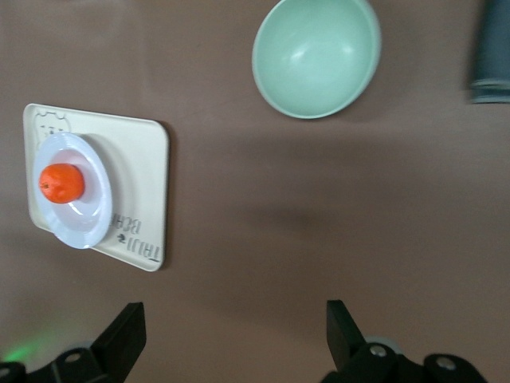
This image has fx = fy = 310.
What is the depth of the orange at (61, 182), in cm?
55.8
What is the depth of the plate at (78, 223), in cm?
61.7
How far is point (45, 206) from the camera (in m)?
0.663
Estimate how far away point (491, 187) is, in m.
0.320
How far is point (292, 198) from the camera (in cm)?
41.9
